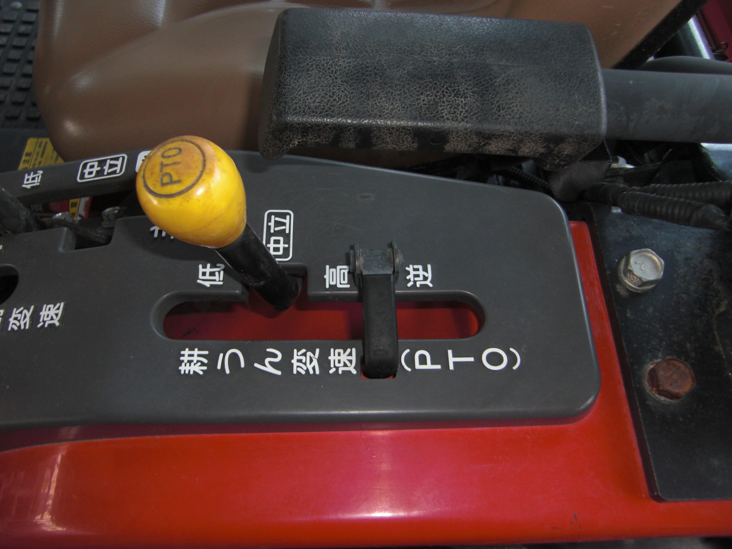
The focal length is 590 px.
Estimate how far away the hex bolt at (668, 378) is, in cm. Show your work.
Opposite edges: (646, 378), (695, 378)
Real size ≈ 2.3 cm
Size in pixels = 695 - 646 = 49 px
Depth = focal length * real size / size in pixels = 590 * 2.3 / 49 = 27.7 cm
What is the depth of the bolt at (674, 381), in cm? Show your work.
Opposite edges: (646, 380), (695, 380)
Real size ≈ 2.3 cm
Size in pixels = 695 - 646 = 49 px
Depth = focal length * real size / size in pixels = 590 * 2.3 / 49 = 27.7 cm
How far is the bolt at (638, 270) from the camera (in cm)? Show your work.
Opposite edges: (617, 270), (663, 270)
Real size ≈ 2.3 cm
Size in pixels = 663 - 617 = 46 px
Depth = focal length * real size / size in pixels = 590 * 2.3 / 46 = 29.5 cm
